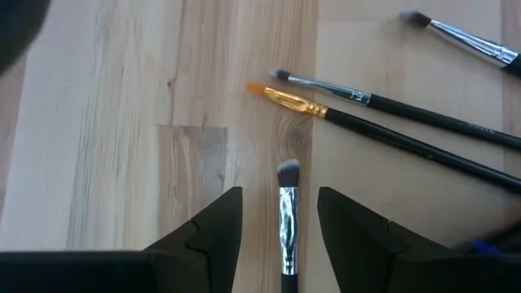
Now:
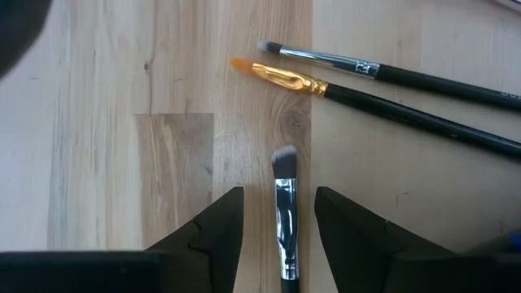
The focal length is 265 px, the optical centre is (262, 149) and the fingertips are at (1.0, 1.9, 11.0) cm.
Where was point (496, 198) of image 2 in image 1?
[462, 209]
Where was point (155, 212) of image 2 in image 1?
[171, 213]
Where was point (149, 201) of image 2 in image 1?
[165, 203]
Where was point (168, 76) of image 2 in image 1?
[188, 93]
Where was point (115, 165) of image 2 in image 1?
[135, 170]
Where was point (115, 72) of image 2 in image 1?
[141, 87]
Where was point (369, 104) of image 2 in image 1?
[361, 127]
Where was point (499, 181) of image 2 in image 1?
[466, 196]
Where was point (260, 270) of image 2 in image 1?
[262, 266]
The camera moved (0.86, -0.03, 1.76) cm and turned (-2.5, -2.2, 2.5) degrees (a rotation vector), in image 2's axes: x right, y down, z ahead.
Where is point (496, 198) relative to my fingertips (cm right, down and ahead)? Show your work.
Match in image 1: (462, 209)
Lens distortion: small
Corrected for the turn = (462, 209) rotated by (2.5, 2.2, -2.5) degrees = (479, 189)
Shift in x = 479 - 496 = -17 px
Pixels from centre = 479 - 262 = 217 px
Depth = (focal length * move right - pixels from centre * move ahead) / shift = (265 * 0.86 - 217 * 1.76) / (-17) = (227.9 - 381.92) / (-17) = -154.02 / (-17) = 9.1 cm
Right of the camera ~ 8.2 cm
Down from the camera ~ 1.7 cm
From the fingertips = (right, down, depth) - fingertips = (8.2, 1.7, 9.1) - (1.0, 1.9, 11.0) = (7.2, -0.2, -1.9) cm
Between the fingers? no
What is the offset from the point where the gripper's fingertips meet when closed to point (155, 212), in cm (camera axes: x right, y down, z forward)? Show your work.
Match in image 1: (171, 213)
Lens distortion: small
Corrected for the turn = (171, 213) rotated by (2.5, 2.2, -2.5) degrees = (186, 204)
Shift in x = 186 - 155 = 31 px
Pixels from centre = 186 - 262 = -76 px
Depth = (focal length * move right - pixels from centre * move ahead) / shift = (265 * 0.86 - (-76) * 1.76) / 31 = (227.9 - (-133.76)) / 31 = 361.66 / 31 = 11.7 cm
Right of the camera = (x - centre x) * depth / focal length = (155 - 262) * 11.7 / 265 = -4.7 cm
Down from the camera = (y - centre y) * depth / focal length = (212 - 149) * 11.7 / 265 = 2.8 cm
From the fingertips = (right, down, depth) - fingertips = (-4.7, 2.8, 11.7) - (1.0, 1.9, 11.0) = (-5.7, 0.9, 0.7) cm
Between the fingers? no
